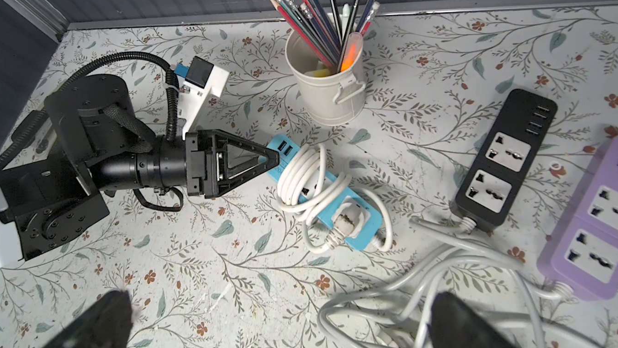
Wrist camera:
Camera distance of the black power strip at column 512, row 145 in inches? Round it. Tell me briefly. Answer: 13 inches or so.
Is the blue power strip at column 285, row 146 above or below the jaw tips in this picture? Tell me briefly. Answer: The blue power strip at column 285, row 146 appears above the jaw tips in the picture.
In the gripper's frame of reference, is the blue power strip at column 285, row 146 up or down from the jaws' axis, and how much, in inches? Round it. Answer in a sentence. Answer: For the arm to point straight at the blue power strip at column 285, row 146, its up/down shift in the gripper's own frame is 4 inches down.
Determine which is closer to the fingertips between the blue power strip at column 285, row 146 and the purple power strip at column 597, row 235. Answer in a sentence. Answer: It would be the blue power strip.
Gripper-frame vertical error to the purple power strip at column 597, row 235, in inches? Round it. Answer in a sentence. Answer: It's 5 inches down in the gripper's frame.
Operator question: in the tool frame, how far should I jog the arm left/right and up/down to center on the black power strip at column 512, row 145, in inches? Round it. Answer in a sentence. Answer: The gripper should go 10 inches to the right and 3 inches down.
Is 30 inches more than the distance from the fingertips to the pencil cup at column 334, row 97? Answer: yes
